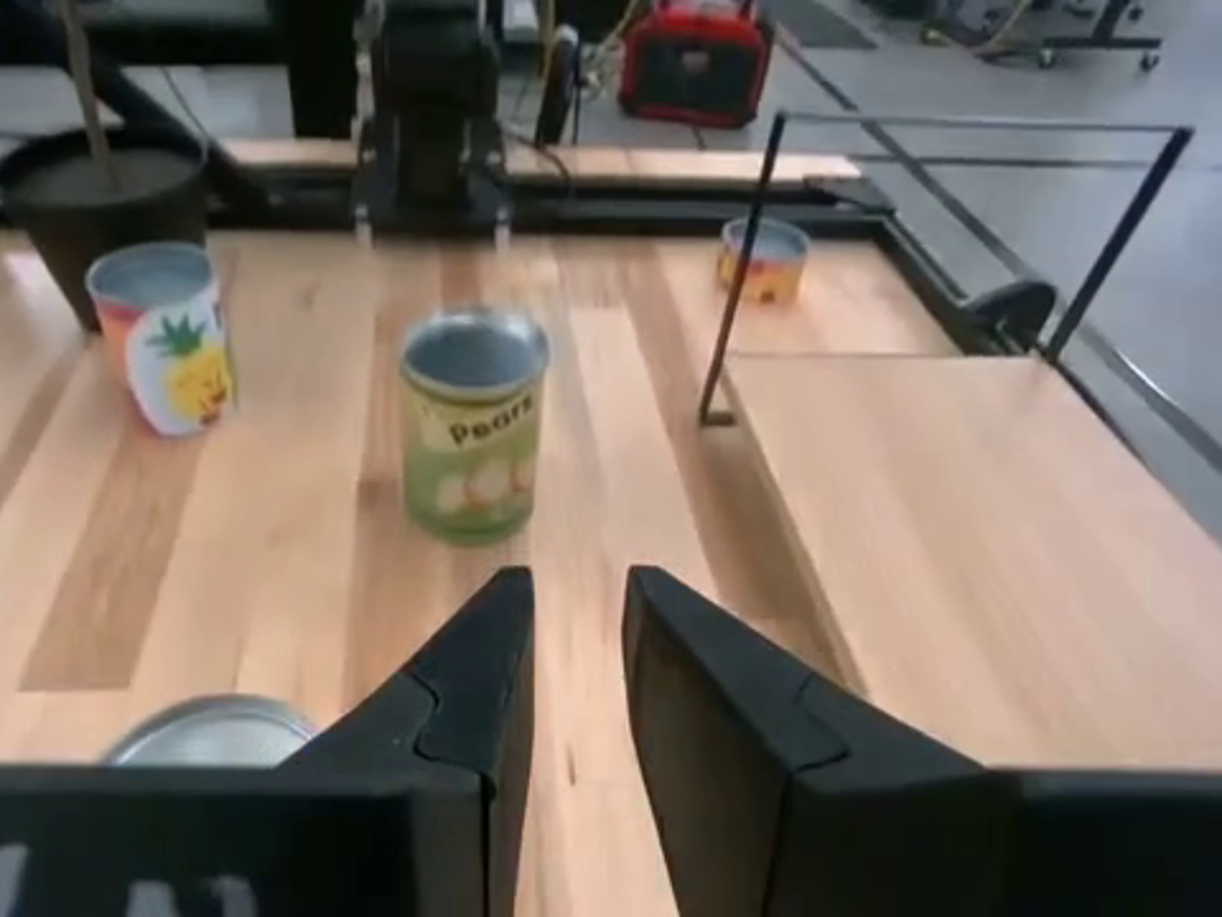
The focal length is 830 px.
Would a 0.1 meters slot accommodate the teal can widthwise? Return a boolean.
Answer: True
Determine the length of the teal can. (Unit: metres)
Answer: 0.11
